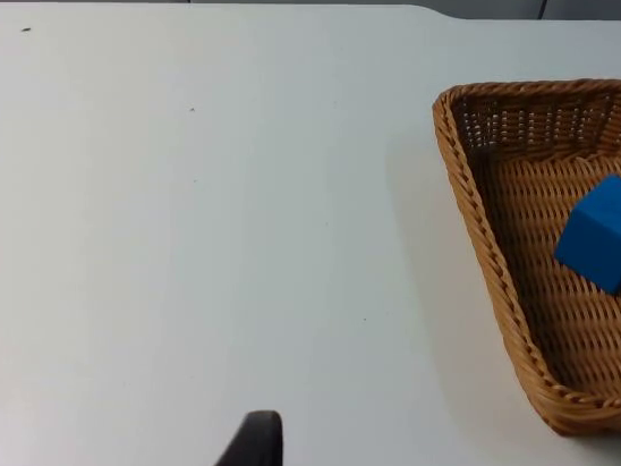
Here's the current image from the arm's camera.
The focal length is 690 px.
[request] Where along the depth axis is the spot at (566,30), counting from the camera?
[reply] ~756mm
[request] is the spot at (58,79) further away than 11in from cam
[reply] Yes
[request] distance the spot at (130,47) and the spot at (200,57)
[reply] ~72mm
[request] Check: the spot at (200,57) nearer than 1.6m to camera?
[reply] Yes
